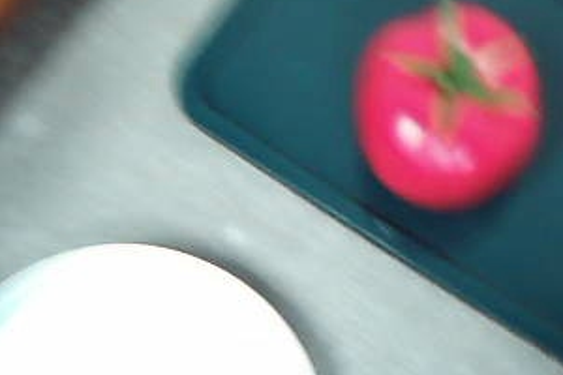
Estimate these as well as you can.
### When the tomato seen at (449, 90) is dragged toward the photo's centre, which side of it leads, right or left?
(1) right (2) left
2

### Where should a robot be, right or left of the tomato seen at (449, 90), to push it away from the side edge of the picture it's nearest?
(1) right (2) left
1

